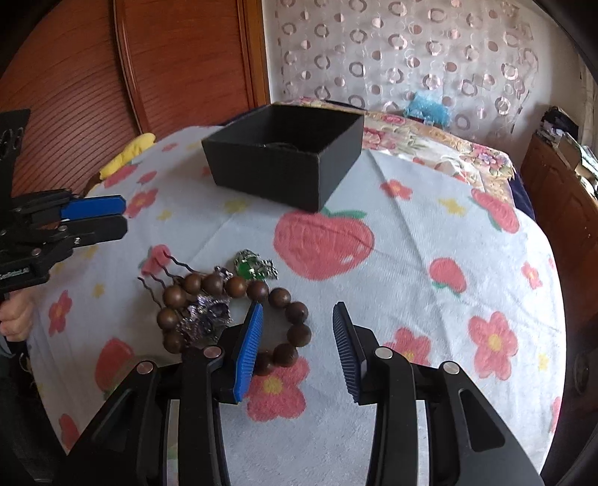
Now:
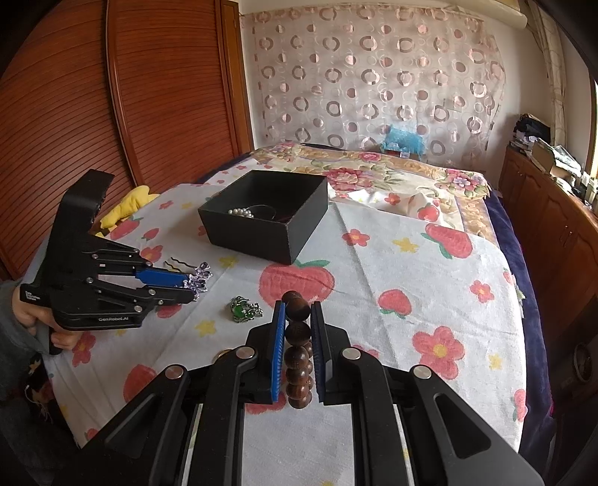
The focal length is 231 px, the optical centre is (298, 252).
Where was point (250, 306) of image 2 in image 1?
[260, 264]
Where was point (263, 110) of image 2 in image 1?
[282, 66]
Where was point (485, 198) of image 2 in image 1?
[509, 180]
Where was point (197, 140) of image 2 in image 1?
[210, 90]
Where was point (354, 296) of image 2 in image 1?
[399, 261]
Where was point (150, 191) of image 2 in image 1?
[156, 140]
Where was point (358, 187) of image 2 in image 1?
[381, 147]
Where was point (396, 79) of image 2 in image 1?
[424, 47]
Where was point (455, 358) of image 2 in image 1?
[510, 354]
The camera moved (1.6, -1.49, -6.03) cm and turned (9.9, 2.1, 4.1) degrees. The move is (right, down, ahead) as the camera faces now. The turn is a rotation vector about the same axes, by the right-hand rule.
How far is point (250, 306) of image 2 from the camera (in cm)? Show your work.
Same point in image 1: (260, 264)
Lens distortion: small
Corrected for the turn = (260, 264) rotated by (-9.9, -2.1, -4.1) degrees = (253, 308)
Disparity in x = 253 - 250 = 3 px, too small to triangulate
Estimated depth ≈ 21.6 cm
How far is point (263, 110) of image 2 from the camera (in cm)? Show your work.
Same point in image 1: (282, 66)
Lens distortion: too large to triangulate
Estimated depth ≈ 199.3 cm
